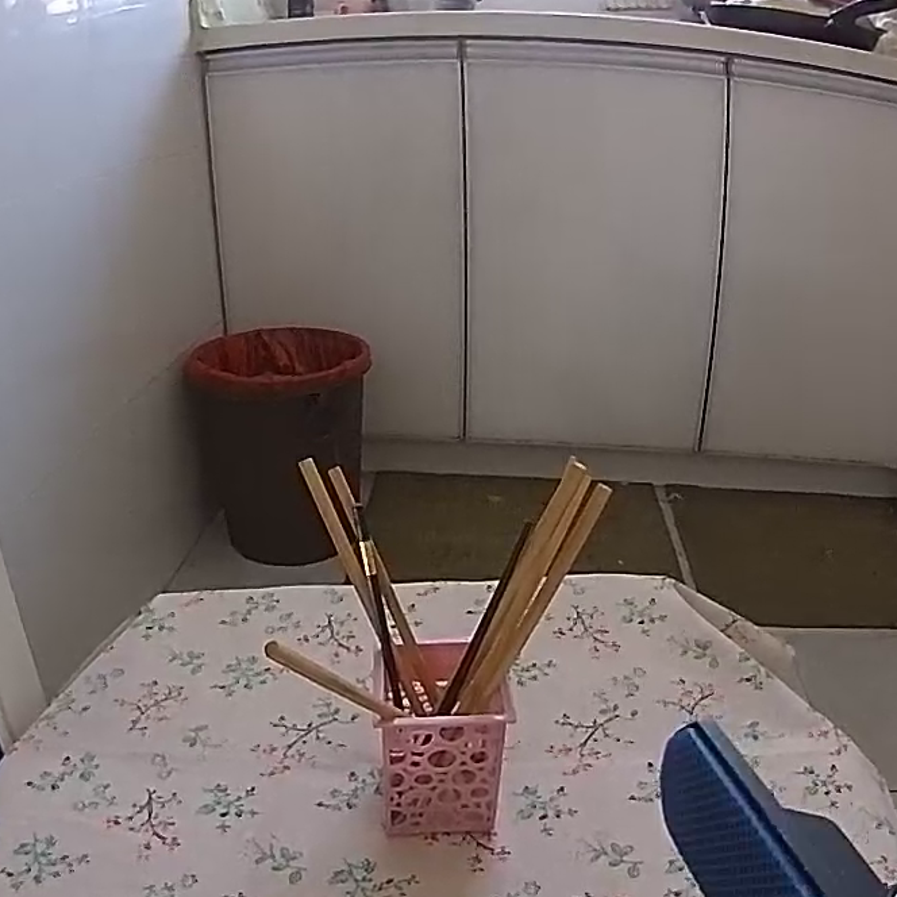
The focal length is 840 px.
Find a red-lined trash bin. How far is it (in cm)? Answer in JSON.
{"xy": [278, 396], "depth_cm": 107.7}
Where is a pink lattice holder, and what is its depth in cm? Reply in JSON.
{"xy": [437, 762], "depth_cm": 44.6}
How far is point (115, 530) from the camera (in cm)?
101.3
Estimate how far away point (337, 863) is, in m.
0.46
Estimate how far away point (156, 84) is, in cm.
100.1
